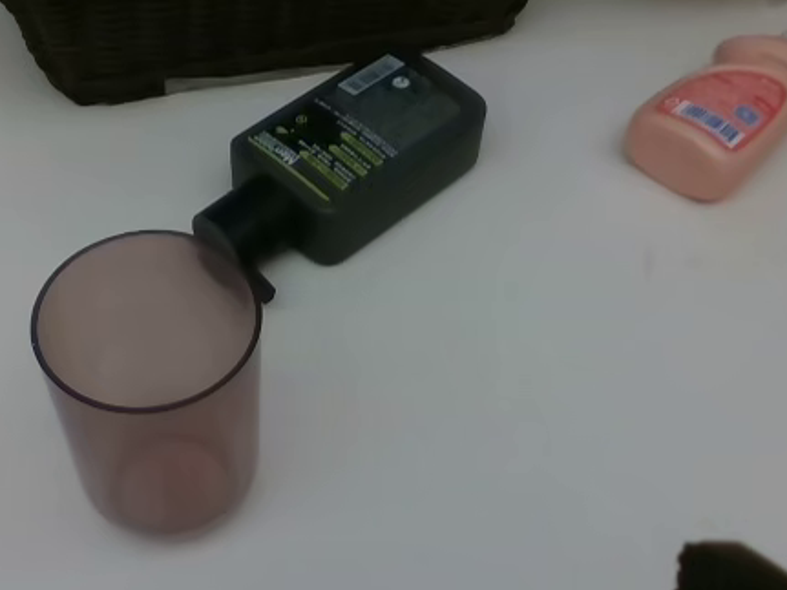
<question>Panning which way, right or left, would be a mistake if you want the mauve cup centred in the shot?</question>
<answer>right</answer>
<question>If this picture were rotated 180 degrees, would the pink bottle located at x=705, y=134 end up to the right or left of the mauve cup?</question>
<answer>left</answer>
